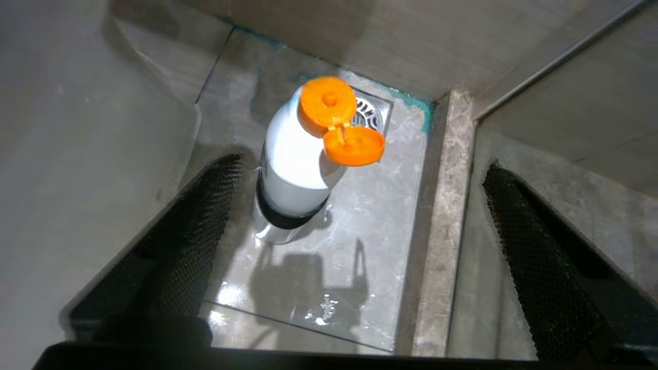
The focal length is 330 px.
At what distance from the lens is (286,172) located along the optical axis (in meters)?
0.21

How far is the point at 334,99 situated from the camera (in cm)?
18.7

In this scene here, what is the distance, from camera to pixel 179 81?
1.484 feet

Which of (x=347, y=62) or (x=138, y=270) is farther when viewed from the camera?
(x=347, y=62)

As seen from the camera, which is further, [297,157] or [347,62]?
[347,62]

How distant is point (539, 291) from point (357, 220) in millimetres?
381

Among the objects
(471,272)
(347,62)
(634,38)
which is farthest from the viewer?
(347,62)

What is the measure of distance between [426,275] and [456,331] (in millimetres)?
72

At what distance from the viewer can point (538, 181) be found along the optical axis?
528mm

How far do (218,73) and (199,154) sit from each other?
12.2 centimetres

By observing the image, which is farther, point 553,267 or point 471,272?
point 471,272

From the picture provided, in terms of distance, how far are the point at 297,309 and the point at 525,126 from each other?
0.41 m

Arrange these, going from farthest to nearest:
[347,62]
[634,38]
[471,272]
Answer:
[347,62], [471,272], [634,38]

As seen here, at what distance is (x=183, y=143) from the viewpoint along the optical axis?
42.7 centimetres

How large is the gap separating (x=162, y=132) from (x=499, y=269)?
0.49m

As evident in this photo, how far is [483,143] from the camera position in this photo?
1.580 feet

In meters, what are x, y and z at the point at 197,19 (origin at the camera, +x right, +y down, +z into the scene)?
(-0.191, -0.238, 0.478)

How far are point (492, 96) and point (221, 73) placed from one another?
0.38 m

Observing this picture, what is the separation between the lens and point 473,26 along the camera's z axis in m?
0.38

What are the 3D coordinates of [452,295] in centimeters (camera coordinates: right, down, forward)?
(15.0, 13.6, 40.8)

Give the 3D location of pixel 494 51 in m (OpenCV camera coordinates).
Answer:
(0.200, -0.163, 0.404)

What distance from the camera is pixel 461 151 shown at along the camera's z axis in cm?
46.9

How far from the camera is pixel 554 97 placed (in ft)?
1.36
